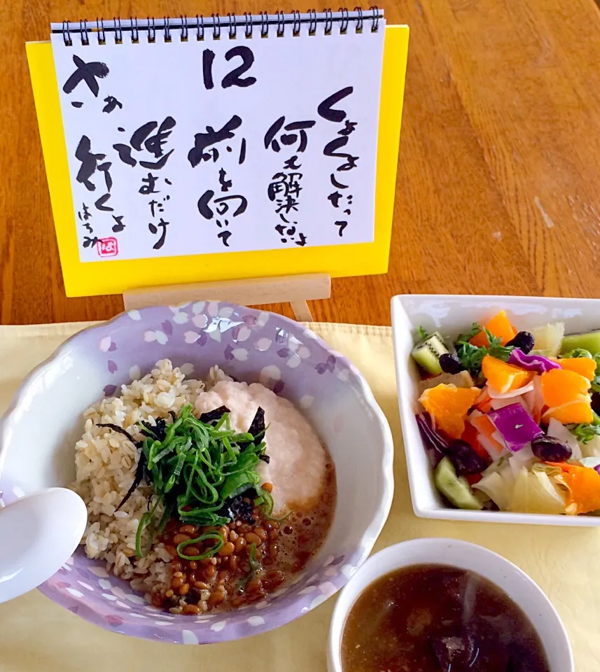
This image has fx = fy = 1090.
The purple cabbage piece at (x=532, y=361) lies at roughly 67.0 cm from the camera.
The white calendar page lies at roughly 61.5 cm from the camera.
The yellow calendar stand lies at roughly 67.2 cm from the camera.
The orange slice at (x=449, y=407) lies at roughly 65.9 cm from the camera.
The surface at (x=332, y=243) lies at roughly 67.1 cm from the camera.
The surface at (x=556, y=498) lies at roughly 62.3 cm from the camera.
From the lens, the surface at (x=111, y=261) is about 65.1 cm away.
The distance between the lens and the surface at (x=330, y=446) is 64.8 cm.
